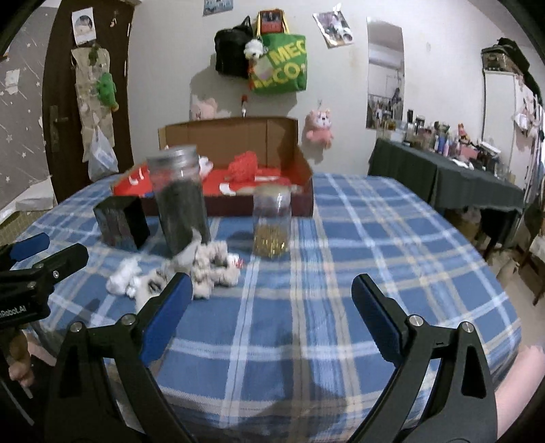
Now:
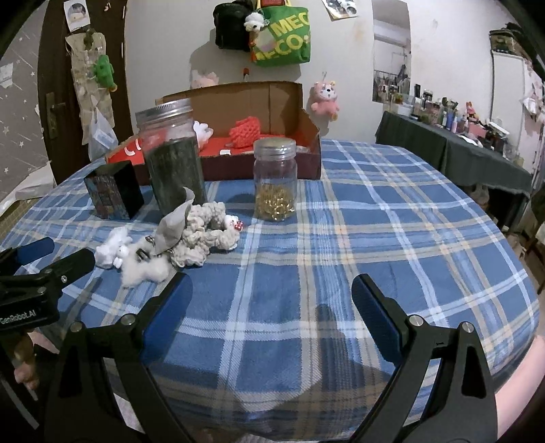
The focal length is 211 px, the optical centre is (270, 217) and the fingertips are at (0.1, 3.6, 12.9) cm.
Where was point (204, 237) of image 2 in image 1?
[210, 274]
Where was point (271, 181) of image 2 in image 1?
[268, 222]
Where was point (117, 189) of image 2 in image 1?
[126, 222]
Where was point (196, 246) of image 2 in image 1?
[203, 282]
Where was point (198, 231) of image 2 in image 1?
[204, 268]
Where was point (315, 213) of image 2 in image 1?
[307, 251]
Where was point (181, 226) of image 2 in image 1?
[190, 265]
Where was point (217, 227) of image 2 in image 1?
[220, 264]
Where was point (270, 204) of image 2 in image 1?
[267, 244]
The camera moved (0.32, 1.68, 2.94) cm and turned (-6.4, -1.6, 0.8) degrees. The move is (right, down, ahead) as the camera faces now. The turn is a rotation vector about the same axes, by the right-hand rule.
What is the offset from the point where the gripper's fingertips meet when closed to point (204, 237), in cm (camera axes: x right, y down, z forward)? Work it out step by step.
Same point in image 1: (210, 274)
Lens distortion: too large to triangulate
Depth by eye ≈ 17.1 cm
Right of the camera ≈ -5.6 cm
Down from the camera ≈ 1.7 cm
Offset = (right, down, depth) − fingertips = (-5.6, 1.7, 17.1) − (0.1, 3.6, 12.9) = (-5.7, -1.9, 4.2) cm
Would the fingertips close on that exact spot? no
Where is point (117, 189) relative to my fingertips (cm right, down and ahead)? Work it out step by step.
Same point in image 1: (126, 222)
Lens distortion: too large to triangulate
Depth by eye ≈ 20.1 cm
Right of the camera ≈ -18.3 cm
Down from the camera ≈ -3.3 cm
Offset = (right, down, depth) − fingertips = (-18.3, -3.3, 20.1) − (0.1, 3.6, 12.9) = (-18.4, -6.9, 7.2) cm
Would the fingertips close on that exact spot? no
